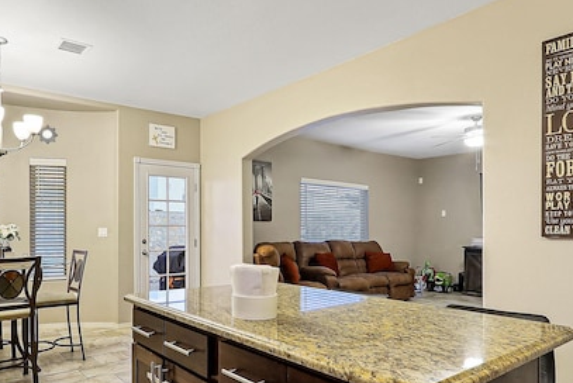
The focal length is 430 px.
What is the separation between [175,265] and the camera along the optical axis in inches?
221

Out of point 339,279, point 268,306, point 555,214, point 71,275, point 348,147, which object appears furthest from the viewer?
point 348,147

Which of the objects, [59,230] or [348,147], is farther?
[348,147]

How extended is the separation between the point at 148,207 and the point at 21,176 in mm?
1539

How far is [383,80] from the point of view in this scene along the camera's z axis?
153 inches

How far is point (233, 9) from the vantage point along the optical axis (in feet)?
10.4

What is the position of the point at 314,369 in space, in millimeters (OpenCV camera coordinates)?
(67, 443, 1053)

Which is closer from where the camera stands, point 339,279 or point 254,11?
point 254,11

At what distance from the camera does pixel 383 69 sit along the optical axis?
3.90m

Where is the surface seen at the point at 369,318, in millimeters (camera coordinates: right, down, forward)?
(290, 458, 1557)

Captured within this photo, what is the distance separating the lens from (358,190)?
8.55 metres

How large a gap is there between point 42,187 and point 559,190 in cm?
505

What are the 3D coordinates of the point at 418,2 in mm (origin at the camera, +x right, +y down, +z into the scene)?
(874, -1274, 3209)

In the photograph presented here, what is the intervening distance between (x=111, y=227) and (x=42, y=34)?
2545mm

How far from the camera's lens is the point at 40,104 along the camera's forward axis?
16.1 ft

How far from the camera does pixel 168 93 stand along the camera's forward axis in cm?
494

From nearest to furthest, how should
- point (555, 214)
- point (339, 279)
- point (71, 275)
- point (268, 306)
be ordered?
1. point (268, 306)
2. point (555, 214)
3. point (71, 275)
4. point (339, 279)

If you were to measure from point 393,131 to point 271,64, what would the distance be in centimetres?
328

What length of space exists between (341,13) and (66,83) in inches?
116

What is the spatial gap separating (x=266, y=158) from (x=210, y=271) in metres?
2.11

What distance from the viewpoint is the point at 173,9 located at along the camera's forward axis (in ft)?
10.2

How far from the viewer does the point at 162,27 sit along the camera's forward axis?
3.37 meters

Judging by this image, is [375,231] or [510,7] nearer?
[510,7]
